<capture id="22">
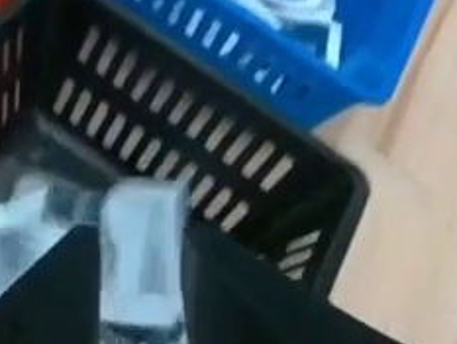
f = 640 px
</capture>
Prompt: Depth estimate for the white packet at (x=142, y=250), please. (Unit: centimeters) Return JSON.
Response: {"estimate_cm": 19.6}

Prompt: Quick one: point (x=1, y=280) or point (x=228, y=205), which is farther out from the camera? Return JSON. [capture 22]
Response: {"estimate": "point (x=228, y=205)"}

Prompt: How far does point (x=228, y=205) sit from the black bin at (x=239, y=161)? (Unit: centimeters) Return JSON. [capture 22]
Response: {"estimate_cm": 1.8}

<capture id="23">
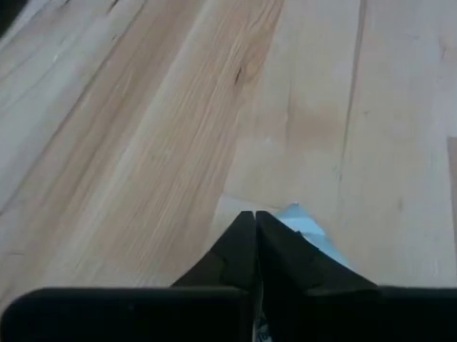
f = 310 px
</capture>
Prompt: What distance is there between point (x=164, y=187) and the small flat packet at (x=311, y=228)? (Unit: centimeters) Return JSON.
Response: {"estimate_cm": 5.7}

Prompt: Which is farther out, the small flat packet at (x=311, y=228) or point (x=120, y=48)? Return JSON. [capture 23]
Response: {"estimate": "point (x=120, y=48)"}

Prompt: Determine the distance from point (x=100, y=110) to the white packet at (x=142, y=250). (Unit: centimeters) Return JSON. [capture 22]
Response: {"estimate_cm": 4.7}

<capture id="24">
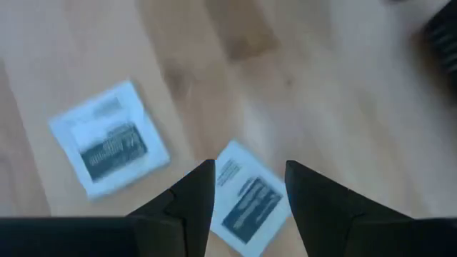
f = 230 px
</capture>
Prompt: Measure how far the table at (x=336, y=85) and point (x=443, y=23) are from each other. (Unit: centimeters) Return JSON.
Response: {"estimate_cm": 7.6}

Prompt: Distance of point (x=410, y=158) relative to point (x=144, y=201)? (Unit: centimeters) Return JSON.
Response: {"estimate_cm": 18.6}

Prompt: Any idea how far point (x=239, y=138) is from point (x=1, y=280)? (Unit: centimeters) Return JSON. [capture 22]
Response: {"estimate_cm": 8.1}

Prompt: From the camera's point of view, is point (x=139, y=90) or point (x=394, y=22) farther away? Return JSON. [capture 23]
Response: {"estimate": "point (x=394, y=22)"}

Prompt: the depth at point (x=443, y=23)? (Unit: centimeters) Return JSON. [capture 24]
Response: {"estimate_cm": 15.1}

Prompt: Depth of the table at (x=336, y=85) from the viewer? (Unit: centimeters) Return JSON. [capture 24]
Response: {"estimate_cm": 16.6}

